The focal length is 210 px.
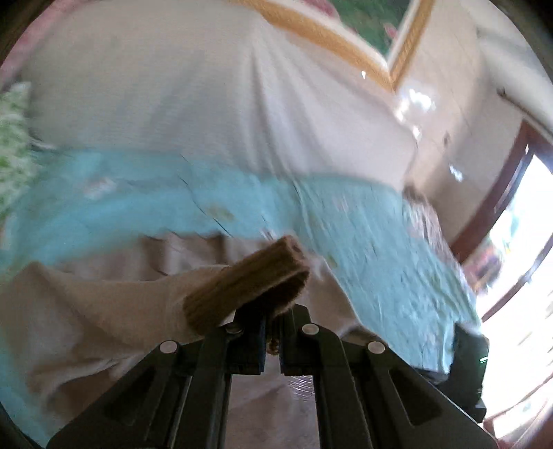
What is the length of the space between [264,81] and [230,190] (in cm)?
22.8

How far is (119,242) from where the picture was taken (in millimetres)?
243

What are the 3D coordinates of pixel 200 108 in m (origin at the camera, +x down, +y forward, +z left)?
(-0.231, 0.333, 0.134)

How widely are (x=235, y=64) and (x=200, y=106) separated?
101 mm

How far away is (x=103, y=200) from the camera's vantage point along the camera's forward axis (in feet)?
0.850

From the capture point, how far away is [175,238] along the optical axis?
290 mm

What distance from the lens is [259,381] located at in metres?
0.208

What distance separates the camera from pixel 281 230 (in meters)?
0.409

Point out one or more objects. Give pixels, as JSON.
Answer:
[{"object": "sweater", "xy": [86, 310]}, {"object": "bright doorway", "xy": [518, 242]}]

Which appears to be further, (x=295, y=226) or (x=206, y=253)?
(x=295, y=226)

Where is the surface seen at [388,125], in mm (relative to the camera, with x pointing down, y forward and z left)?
(-380, 612, -403)

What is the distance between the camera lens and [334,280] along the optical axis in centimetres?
37.3

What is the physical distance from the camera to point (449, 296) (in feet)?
1.551

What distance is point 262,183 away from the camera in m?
0.471

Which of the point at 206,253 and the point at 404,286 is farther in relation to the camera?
the point at 404,286

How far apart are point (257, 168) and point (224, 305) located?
16.61 inches

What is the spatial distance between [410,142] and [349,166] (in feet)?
1.405

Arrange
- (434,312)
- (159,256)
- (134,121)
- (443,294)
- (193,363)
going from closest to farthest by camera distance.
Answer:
1. (193,363)
2. (159,256)
3. (134,121)
4. (434,312)
5. (443,294)
